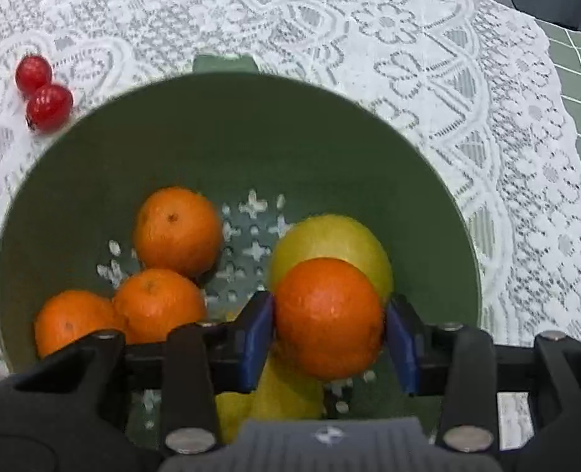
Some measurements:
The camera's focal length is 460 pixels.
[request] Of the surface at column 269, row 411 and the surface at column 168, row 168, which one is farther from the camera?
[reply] The surface at column 168, row 168.
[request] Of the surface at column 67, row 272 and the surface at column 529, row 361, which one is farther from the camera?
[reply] The surface at column 67, row 272.
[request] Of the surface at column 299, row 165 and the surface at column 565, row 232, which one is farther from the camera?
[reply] The surface at column 565, row 232.
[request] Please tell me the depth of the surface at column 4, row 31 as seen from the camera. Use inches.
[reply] 13.3 inches.
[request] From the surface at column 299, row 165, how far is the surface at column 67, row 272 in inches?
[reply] 5.3 inches.
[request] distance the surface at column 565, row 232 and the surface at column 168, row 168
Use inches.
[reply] 10.8 inches.
